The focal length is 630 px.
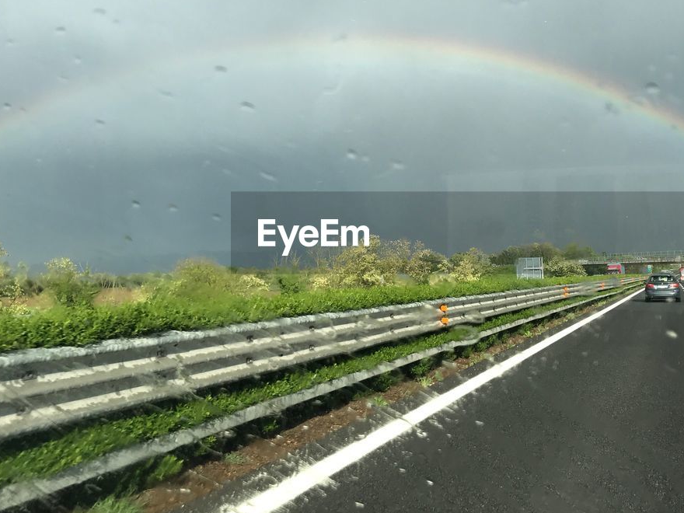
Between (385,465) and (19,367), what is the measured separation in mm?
2659

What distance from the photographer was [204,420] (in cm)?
488

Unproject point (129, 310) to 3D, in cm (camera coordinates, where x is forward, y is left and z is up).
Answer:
(465, 152, -39)

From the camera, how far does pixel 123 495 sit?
4166 millimetres

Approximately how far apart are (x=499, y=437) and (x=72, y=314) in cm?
373

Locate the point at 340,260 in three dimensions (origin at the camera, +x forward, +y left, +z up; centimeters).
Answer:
(2452, 2, -17)

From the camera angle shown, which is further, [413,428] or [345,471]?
[413,428]

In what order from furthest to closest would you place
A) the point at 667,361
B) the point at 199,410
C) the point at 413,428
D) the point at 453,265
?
the point at 453,265, the point at 667,361, the point at 413,428, the point at 199,410

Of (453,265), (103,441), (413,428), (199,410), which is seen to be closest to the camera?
(103,441)

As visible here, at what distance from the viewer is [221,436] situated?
5.08 meters

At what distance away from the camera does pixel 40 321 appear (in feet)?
13.3

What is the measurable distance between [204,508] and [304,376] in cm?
225

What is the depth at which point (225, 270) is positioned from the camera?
25.8 ft

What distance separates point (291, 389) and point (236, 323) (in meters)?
0.91

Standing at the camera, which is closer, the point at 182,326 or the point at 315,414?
the point at 182,326

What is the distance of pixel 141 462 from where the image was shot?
4.34m

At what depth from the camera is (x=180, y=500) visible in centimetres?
418

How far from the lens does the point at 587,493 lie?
14.0 feet

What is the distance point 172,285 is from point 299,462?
2640 mm

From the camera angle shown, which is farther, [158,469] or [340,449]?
[340,449]

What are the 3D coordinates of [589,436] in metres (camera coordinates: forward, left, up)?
(5.75, -2.29, -1.66)

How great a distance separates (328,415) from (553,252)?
52.8 metres

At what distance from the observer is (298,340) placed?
6.07 meters
